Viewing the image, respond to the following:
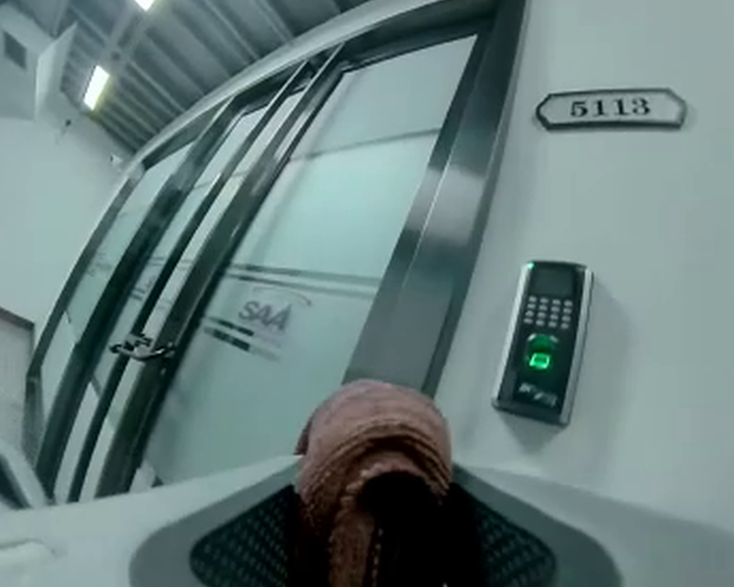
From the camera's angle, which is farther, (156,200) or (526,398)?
(156,200)

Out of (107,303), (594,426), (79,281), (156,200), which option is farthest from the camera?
(79,281)

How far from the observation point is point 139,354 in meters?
0.795

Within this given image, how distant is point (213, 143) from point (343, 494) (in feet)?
7.095

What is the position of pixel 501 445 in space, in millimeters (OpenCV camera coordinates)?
(151, 172, 327)

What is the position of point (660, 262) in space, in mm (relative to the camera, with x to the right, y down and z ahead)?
(361, -39, 312)

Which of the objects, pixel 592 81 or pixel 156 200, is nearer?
pixel 592 81

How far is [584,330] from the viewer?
1.043 ft

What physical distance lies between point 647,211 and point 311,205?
0.756 m

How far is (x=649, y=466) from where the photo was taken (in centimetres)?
23.4

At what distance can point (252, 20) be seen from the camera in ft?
6.955

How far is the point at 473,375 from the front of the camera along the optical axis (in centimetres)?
38.4

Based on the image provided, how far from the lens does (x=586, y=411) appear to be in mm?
296

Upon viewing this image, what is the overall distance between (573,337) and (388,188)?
1.769 feet

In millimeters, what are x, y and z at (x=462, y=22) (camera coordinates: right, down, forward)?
(358, -1041, 991)

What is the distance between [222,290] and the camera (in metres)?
0.910

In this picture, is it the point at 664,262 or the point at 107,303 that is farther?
the point at 107,303

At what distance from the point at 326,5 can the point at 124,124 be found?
3.855 m

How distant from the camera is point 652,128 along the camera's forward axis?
1.261 ft

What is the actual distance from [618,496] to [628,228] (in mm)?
328

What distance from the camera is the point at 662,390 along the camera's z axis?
10.18 inches

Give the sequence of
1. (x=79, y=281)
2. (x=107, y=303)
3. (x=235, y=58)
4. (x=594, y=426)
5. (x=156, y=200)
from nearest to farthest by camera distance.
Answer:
(x=594, y=426), (x=107, y=303), (x=156, y=200), (x=235, y=58), (x=79, y=281)

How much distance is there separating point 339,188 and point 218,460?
718mm
